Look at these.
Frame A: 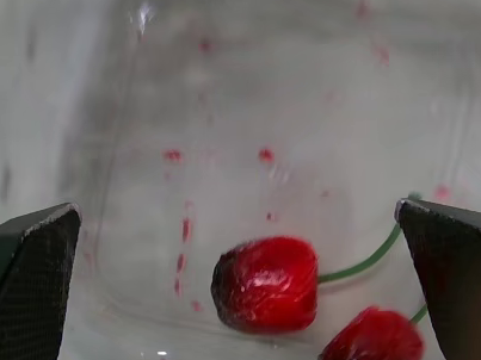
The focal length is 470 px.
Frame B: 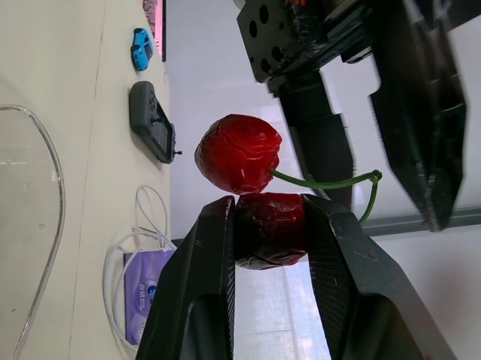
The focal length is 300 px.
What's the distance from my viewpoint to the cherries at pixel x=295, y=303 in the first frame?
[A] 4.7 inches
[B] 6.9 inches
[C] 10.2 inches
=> A
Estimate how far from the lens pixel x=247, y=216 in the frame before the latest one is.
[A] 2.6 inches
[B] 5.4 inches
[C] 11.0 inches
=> B
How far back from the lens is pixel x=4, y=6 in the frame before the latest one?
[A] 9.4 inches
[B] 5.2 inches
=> B
